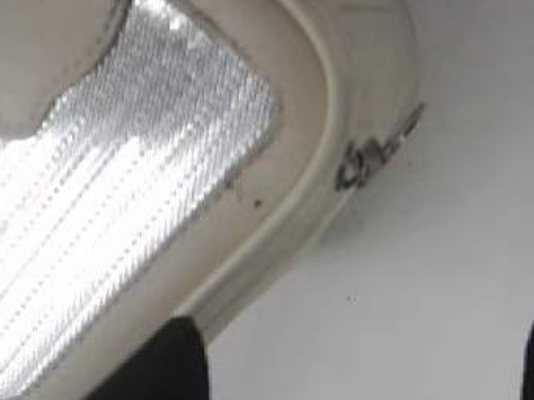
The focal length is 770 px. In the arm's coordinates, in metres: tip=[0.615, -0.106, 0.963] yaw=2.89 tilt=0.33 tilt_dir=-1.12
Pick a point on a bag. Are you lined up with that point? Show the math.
Bag: pixel (58, 182)
Going straight down, the gripper lands at: (457, 204)
Offset right in the image: about -0.080 m
Offset up in the image: about 0.023 m
Image right, in the arm's axes = (cos(yaw), sin(yaw)) = (cos(2.89), sin(2.89)) = (-0.969, 0.249)
Image up, in the arm's axes = (-sin(yaw), cos(yaw)) = (-0.249, -0.969)
Move = offset right * image right + offset up * image up = -0.080 * (-0.969, 0.249) + 0.023 * (-0.249, -0.969) = (0.072, -0.042) m
Goal = tip + move = (0.615, -0.106) + (0.072, -0.042) = (0.687, -0.148) m
Distance to move = sqrt(0.072^2 + (-0.042)^2) = 0.083 m
Lined up (within 0.02 m)? 0.083 >= 0.02, so no
